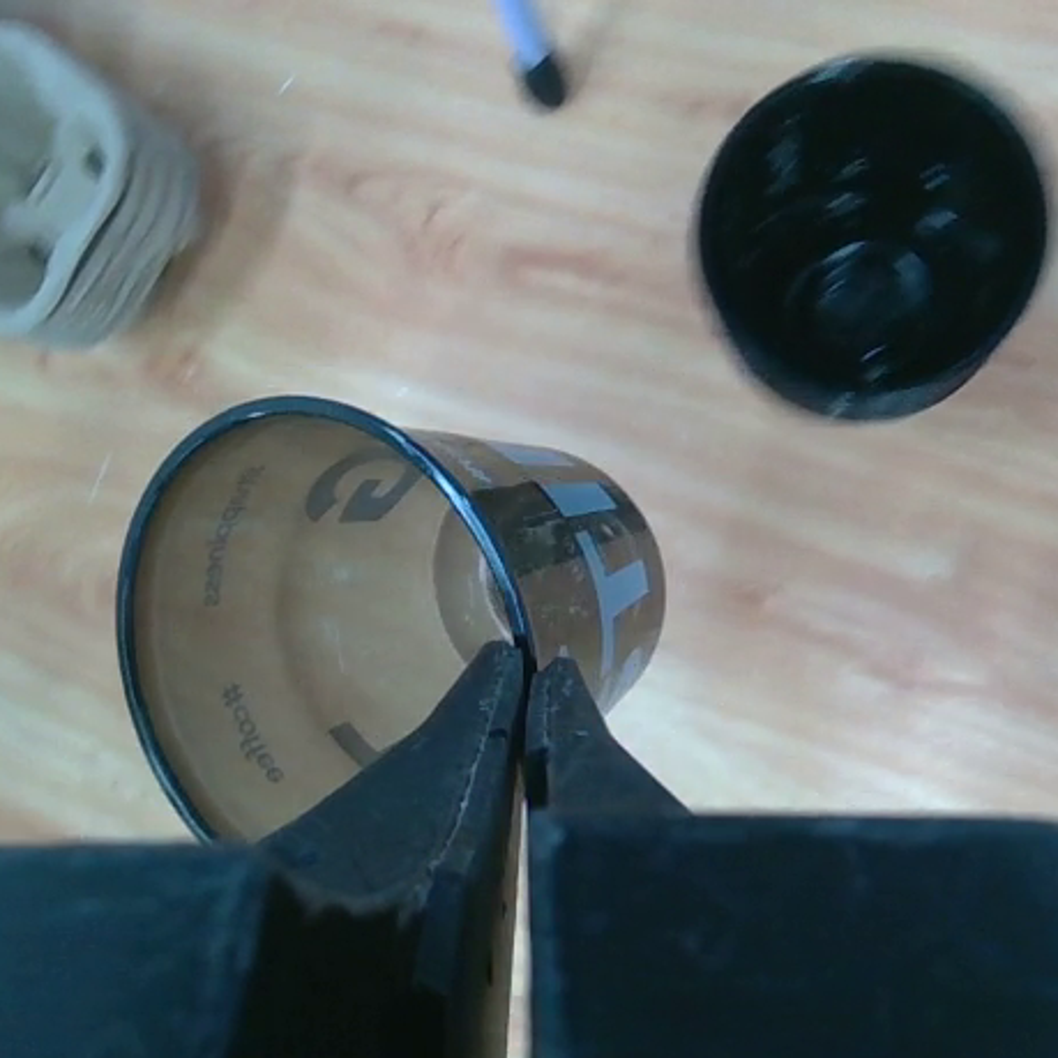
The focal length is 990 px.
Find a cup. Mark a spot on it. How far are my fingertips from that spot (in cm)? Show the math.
Where the fingertips would meet: at (529, 667), depth ≈ 14.9 cm
Cup: at (874, 194), depth ≈ 29.4 cm
Forward = object depth - fingertip depth = 29.4 - 14.9 = 14.5 cm
Right of the fingertips ≈ 9.7 cm
Down from the fingertips ≈ -12.3 cm
Distance = √(forward² + right² + down²) = √(14.5² + 9.7² + (-12.3)²) = 21.3 cm
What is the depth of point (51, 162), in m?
0.420
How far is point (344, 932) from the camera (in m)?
0.045
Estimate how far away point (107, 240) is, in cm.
37.4
